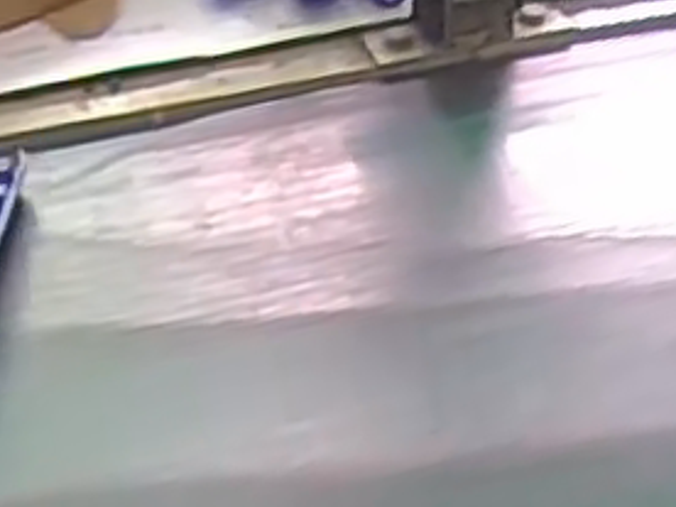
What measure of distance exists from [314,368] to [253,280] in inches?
2.80

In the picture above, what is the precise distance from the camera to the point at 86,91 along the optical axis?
0.843 m

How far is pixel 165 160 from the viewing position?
2.589ft

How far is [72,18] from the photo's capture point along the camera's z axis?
35.61 inches

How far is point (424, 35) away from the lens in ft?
2.851

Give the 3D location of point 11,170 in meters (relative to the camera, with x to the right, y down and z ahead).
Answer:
(-0.168, -0.042, 0.764)

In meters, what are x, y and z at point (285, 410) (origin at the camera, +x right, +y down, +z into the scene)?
(-0.023, 0.068, 0.631)

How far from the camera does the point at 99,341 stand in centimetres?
67.1

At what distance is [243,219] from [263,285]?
5.8 centimetres

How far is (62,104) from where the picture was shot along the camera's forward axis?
2.737 ft

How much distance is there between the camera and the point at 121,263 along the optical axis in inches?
28.27

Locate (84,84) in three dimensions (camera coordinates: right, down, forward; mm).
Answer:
(-144, -96, 848)

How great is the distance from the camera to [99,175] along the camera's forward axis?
777 millimetres

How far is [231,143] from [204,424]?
0.732 ft

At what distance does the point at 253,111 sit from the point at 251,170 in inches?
2.20

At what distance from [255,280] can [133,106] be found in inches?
6.98

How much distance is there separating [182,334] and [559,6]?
0.354m

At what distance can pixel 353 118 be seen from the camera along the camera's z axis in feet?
2.704
